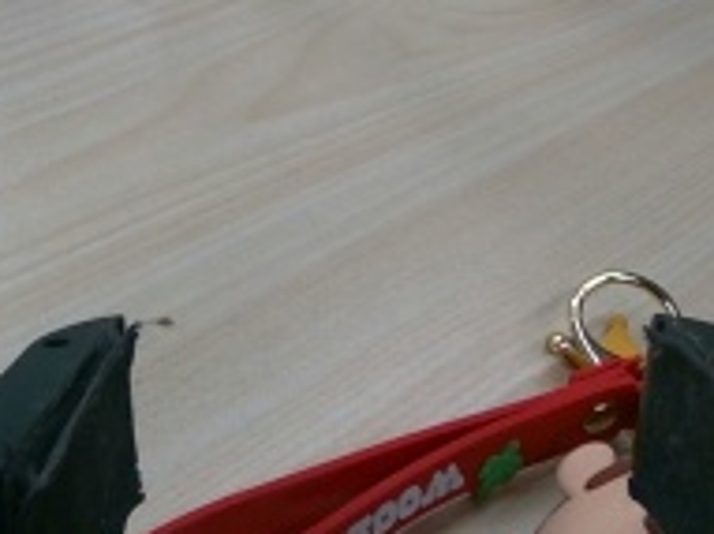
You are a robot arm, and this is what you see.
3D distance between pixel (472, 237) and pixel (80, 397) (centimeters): 13.2
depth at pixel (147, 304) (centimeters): 17.2
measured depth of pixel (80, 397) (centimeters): 8.0
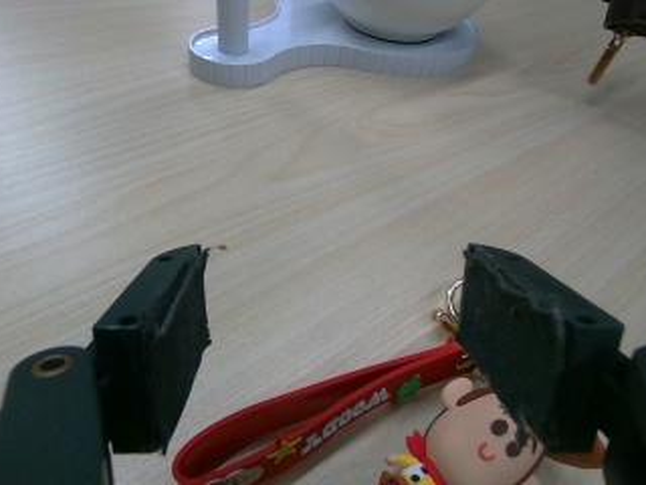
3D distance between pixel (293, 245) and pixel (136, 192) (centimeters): 7.7
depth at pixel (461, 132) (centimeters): 27.7
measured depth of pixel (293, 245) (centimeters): 19.0
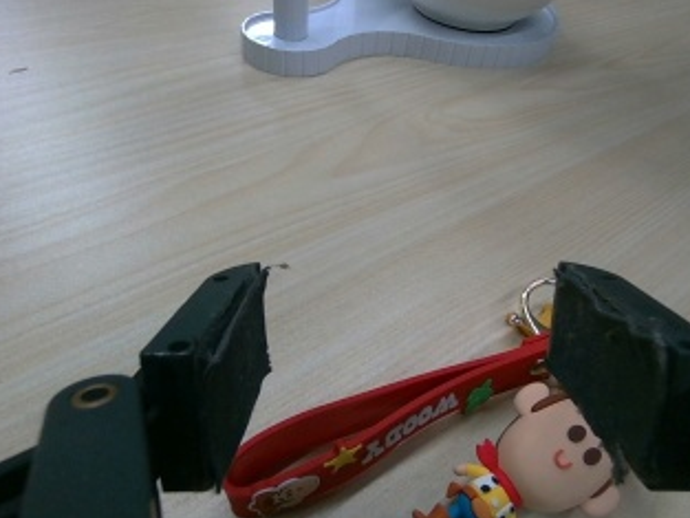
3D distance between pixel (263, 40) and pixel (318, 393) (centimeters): 21.3
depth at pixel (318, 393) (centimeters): 14.6
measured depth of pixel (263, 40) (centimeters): 27.5
